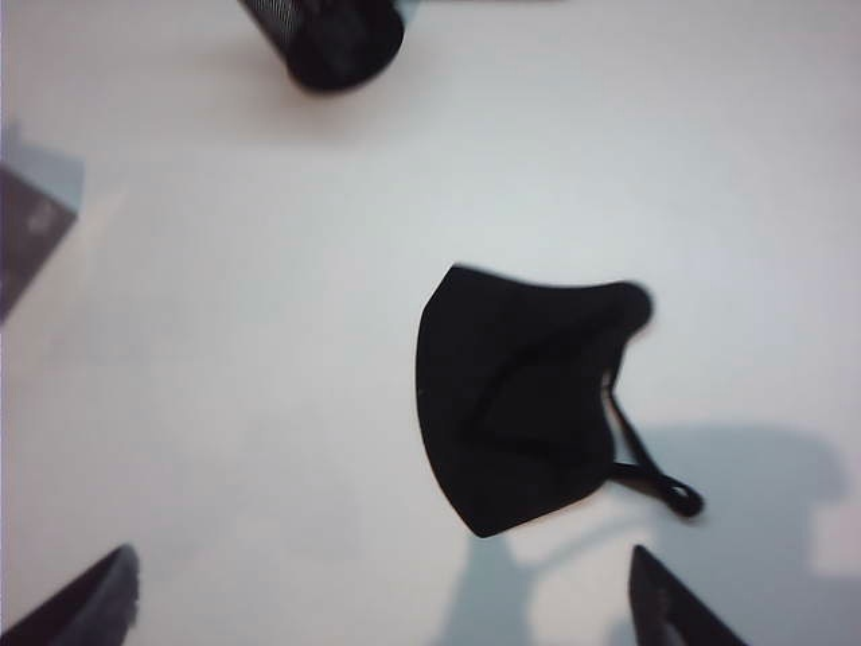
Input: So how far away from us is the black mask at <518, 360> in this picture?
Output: Approximately 28.1 cm
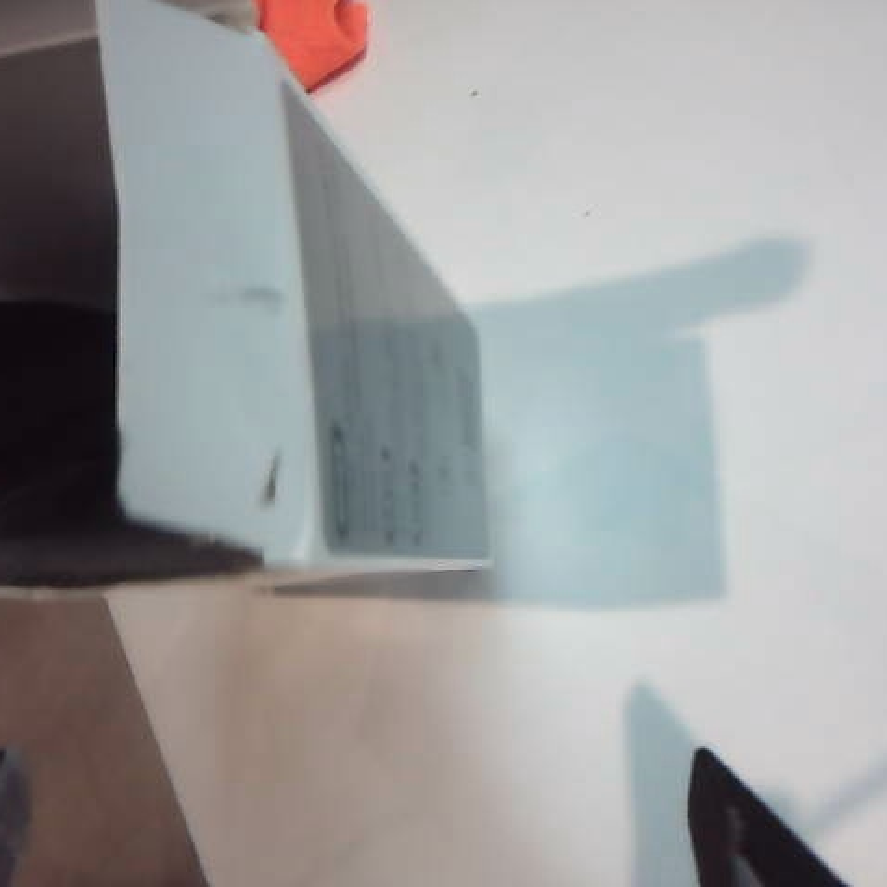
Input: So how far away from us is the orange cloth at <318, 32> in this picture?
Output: Approximately 45.3 cm
